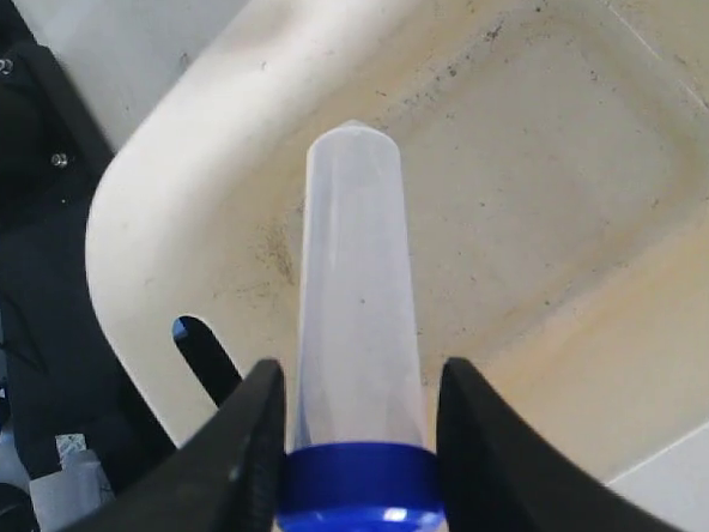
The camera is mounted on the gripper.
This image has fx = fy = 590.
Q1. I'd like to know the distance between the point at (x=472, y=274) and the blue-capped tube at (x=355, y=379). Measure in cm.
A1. Close to 20.1 cm.

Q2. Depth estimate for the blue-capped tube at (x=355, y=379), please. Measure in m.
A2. Its depth is about 0.120 m.

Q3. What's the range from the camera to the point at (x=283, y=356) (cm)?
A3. 29.0 cm, roughly.

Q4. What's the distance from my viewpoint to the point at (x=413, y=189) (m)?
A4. It's 0.317 m away.

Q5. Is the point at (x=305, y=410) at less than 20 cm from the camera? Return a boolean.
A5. true

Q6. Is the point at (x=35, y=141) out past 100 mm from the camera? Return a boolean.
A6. true

